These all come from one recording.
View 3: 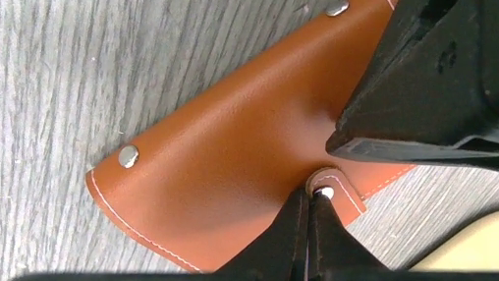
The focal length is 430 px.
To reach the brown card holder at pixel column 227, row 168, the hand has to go left.
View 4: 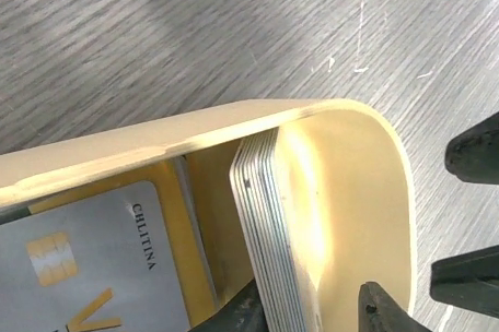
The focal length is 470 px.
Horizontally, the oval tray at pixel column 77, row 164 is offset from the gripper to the left.
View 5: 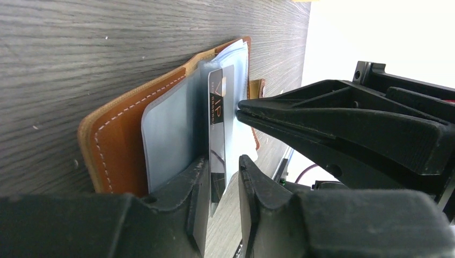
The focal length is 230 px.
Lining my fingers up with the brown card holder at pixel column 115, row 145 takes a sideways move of 3.7 centimetres left.
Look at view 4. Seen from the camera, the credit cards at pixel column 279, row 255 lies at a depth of 11.3 centimetres.
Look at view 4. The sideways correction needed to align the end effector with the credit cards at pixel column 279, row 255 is 0.8 centimetres left.
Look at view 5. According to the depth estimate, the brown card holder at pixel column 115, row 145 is 8.1 centimetres from the camera.
